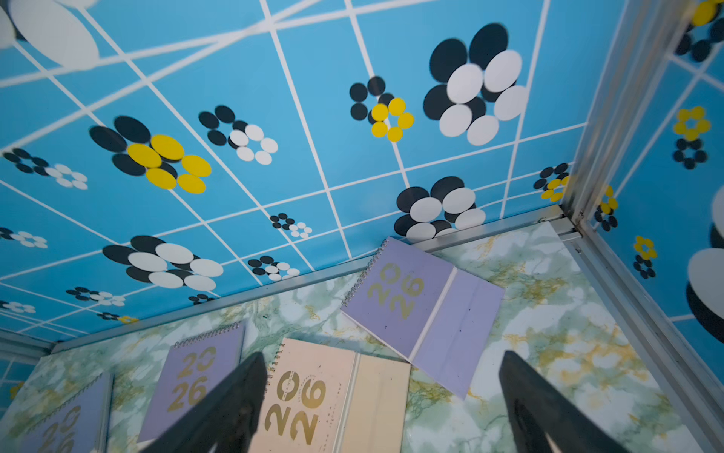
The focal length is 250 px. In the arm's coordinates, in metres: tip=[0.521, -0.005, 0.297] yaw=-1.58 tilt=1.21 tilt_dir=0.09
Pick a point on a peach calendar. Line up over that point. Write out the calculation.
Peach calendar: at (313, 392)
Spot straight below the gripper: (438, 433)
Gap right in the image ≈ -0.167 m
Gap up in the image ≈ 0.045 m
Image right, in the arm's axes = (cos(yaw), sin(yaw)) = (cos(-1.58), sin(-1.58)) = (-0.009, -1.000)
Image up, in the arm's axes = (-sin(yaw), cos(yaw)) = (1.000, -0.009)
Move = gap right * image right + gap up * image up = -0.167 * (-0.009, -1.000) + 0.045 * (1.000, -0.009) = (0.047, 0.167) m
Goal = tip + move = (0.521, -0.005) + (0.047, 0.167) = (0.568, 0.162) m
Distance to move = sqrt(0.047^2 + 0.167^2) = 0.173 m
Lined up to begin with (within 0.02 m)? 0.173 >= 0.02, so no
